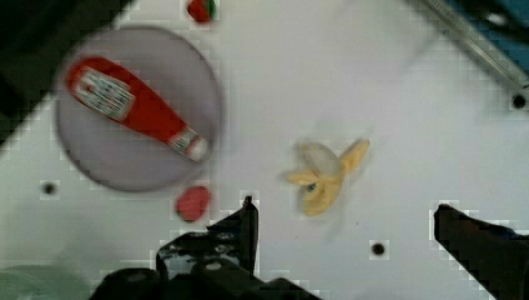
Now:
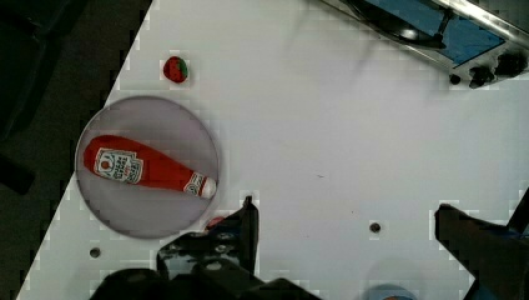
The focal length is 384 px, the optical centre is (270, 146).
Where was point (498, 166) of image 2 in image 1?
hidden
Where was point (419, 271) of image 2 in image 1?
out of view
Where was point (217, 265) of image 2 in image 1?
on the gripper
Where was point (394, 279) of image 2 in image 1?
out of view
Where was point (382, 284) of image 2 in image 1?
out of view
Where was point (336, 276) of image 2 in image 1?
out of view
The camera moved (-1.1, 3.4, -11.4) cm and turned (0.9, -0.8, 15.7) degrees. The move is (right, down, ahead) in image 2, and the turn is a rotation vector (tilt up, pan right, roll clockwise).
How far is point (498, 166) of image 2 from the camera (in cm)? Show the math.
In image 1: hidden, so can't triangulate
Depth ≈ 66.2 cm
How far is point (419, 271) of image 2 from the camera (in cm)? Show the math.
In image 1: out of view, so can't triangulate
Depth ≈ 64.9 cm
